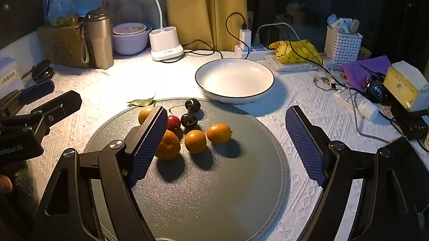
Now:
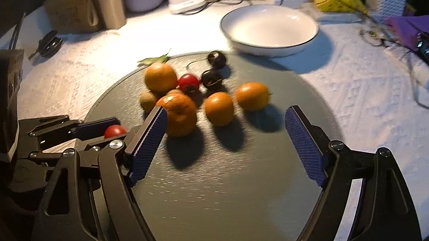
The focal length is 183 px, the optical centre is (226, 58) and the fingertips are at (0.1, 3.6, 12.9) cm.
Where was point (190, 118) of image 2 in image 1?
[175, 147]
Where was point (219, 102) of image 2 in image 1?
[195, 137]
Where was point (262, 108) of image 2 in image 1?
[226, 142]
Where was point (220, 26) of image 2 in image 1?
[195, 76]
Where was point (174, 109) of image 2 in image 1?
[165, 140]
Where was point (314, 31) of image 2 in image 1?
[270, 82]
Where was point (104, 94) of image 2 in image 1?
[102, 126]
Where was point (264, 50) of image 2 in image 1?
[230, 98]
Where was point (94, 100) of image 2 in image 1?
[93, 130]
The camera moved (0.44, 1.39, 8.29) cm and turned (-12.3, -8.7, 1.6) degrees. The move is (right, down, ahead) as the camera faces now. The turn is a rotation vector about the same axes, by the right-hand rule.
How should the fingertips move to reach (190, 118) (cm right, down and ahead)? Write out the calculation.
Same point in image 1: (175, 147)
Lens distortion: too large to triangulate
Estimated depth: about 16.4 cm
Right of the camera: about -3.4 cm
Down from the camera: about 5.7 cm
From the fingertips = (right, down, depth) - fingertips = (-3.4, 5.7, 16.4) - (0.1, 3.6, 12.9) = (-3.5, 2.1, 3.5) cm
Between the fingers? no
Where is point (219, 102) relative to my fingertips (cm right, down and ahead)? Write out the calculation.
Same point in image 1: (195, 137)
Lens distortion: small
With the camera's turn undone = (195, 137) rotated by (12.3, 8.7, -1.6) degrees = (226, 93)
Parallax in y = 93 - 102 = -9 px, too small to triangulate
Estimated depth: about 17.4 cm
Right of the camera = (x - centre x) * depth / focal length = (219 - 226) * 17.4 / 183 = -0.7 cm
Down from the camera = (y - centre y) * depth / focal length = (102 - 58) * 17.4 / 183 = 4.2 cm
From the fingertips = (right, down, depth) - fingertips = (-0.7, 4.2, 17.4) - (0.1, 3.6, 12.9) = (-0.8, 0.6, 4.5) cm
Between the fingers? no
